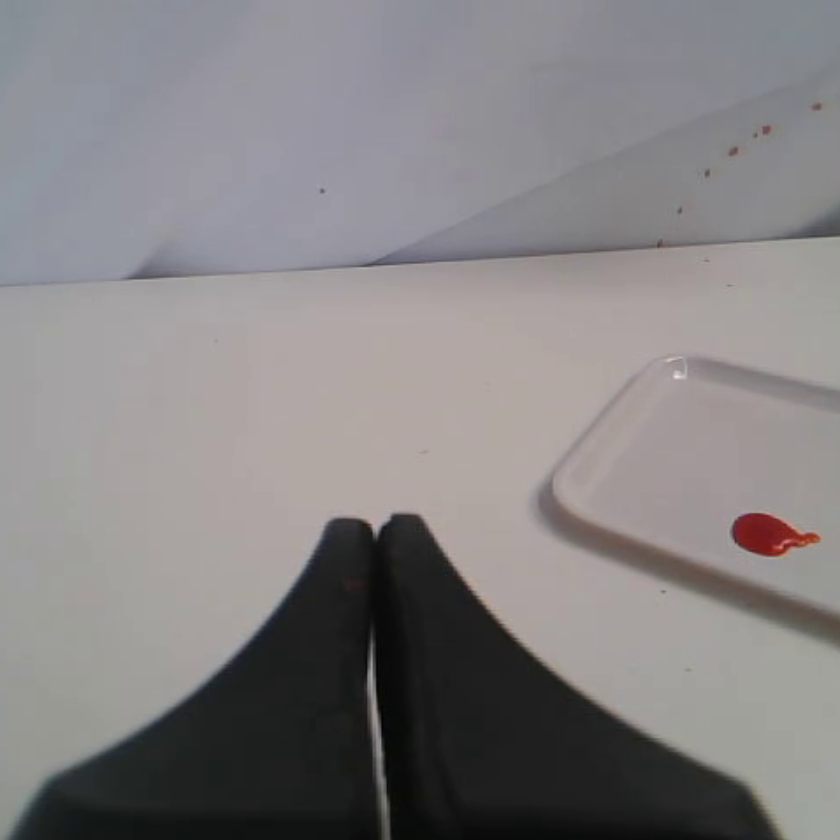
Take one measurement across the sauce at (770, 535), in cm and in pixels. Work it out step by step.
Real size: about 3.9 cm
Endpoints: (731, 535), (818, 535)
Apparent size = 818 - 731 = 87 px
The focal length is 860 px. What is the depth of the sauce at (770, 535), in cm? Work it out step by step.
Distance = focal length * real size / apparent size = 860 * 3.9 / 87 = 38.6 cm
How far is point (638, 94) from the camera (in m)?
0.66
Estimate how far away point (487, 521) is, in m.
0.42
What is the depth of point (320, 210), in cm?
68.4
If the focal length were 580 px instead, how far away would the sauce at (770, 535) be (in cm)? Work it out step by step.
Distance = focal length * real size / apparent size = 580 * 3.9 / 87 = 26.0 cm
